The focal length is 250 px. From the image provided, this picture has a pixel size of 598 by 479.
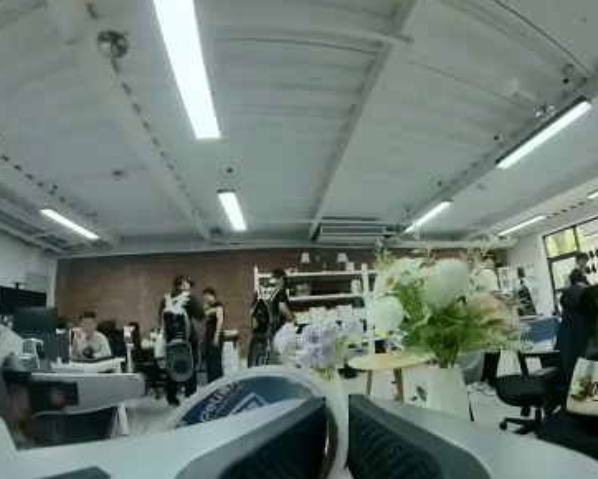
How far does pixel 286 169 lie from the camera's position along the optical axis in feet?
10.36

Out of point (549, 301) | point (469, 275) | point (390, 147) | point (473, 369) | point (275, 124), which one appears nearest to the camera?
point (469, 275)

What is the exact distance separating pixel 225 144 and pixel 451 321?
281.8 cm

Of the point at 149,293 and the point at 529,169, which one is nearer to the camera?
the point at 529,169

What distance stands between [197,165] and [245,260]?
218.8 centimetres

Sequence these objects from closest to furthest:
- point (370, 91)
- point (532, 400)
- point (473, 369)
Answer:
1. point (532, 400)
2. point (473, 369)
3. point (370, 91)

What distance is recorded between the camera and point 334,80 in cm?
193.3

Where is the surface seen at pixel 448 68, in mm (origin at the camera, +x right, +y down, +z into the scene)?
(1169, -1470, 1680)

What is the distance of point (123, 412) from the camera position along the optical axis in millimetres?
1789

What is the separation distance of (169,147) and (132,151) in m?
0.43

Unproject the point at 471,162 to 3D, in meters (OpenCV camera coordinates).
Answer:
(2.264, -1.107, 2.857)

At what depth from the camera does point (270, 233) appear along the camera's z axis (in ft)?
16.12

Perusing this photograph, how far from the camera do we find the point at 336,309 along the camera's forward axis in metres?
4.33

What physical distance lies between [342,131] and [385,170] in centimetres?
98.6

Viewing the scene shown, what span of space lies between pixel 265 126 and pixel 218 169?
0.93 metres

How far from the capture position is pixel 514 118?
2001mm

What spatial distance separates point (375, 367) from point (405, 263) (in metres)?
1.42

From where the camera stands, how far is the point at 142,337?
423.0 centimetres

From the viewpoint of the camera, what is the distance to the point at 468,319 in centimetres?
28.8

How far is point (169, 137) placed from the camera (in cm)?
247.5

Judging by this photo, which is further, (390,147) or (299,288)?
(299,288)

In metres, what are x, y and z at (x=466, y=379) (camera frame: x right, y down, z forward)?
(1.067, 0.884, 1.225)

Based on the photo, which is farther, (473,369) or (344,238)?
(344,238)
